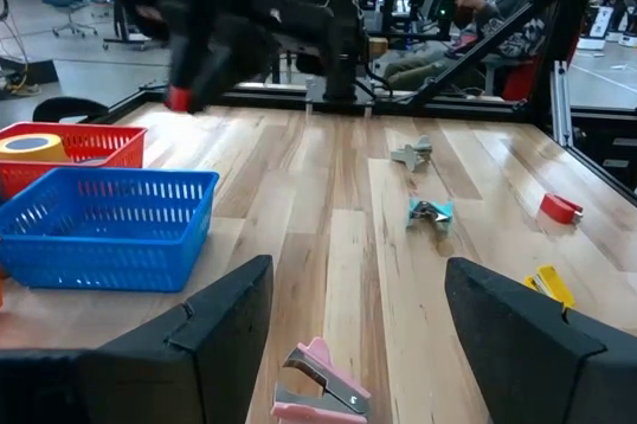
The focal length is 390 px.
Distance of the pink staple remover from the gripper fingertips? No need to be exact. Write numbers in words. one hundred forty-three millimetres
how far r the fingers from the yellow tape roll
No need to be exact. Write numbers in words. four hundred forty-one millimetres
